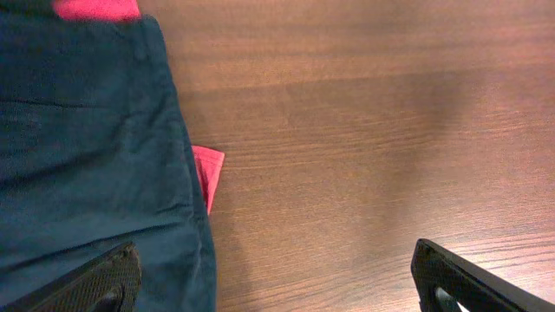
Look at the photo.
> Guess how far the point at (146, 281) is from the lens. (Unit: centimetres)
~27.6cm.
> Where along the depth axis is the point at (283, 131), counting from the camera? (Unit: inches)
~13.9in.
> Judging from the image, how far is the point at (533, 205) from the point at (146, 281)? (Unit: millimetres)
~494mm.
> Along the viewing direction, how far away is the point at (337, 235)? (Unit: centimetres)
~34.1cm.
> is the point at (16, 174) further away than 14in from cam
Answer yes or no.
No.
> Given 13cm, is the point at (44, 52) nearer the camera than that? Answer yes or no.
No.
